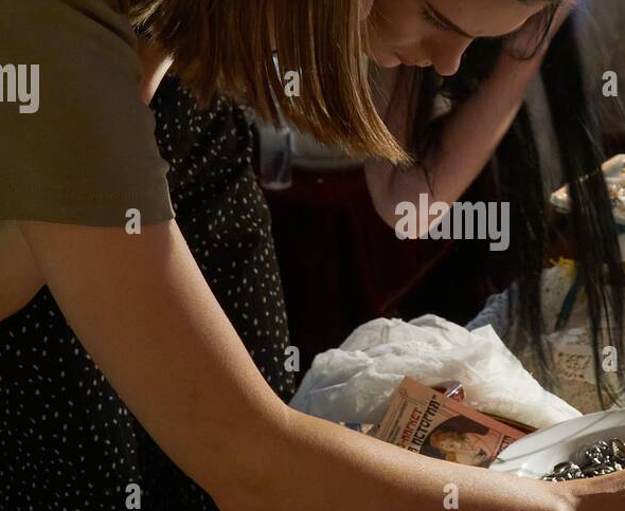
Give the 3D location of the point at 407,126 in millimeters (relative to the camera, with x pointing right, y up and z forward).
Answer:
(126, 172, 1732)

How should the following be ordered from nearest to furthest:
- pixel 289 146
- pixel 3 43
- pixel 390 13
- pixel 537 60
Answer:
pixel 3 43 < pixel 390 13 < pixel 537 60 < pixel 289 146

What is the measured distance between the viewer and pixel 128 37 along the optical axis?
872 millimetres

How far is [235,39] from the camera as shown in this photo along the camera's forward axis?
929 millimetres

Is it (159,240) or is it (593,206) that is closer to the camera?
(159,240)

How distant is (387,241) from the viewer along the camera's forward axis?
2611mm

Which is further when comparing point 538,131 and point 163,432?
point 538,131

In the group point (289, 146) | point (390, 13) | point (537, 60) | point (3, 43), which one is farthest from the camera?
point (289, 146)

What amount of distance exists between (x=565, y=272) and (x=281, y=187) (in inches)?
29.8

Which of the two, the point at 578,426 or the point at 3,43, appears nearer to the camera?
the point at 3,43

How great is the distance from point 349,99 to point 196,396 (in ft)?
0.80

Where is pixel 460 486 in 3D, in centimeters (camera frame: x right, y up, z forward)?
(11, -17, 95)

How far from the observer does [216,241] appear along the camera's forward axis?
1.53 metres

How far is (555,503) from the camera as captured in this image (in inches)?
39.2

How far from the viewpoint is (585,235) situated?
1859mm

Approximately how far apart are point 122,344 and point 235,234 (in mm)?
689

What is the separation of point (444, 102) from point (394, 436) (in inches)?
23.2

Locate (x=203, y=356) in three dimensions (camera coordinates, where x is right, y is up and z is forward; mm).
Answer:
(-70, -66, 868)

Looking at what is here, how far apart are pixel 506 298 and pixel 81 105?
46.6 inches

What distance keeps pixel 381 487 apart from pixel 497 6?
0.53m

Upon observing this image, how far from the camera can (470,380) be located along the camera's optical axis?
1.35 meters

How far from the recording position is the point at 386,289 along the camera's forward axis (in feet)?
8.67

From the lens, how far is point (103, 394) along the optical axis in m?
1.43
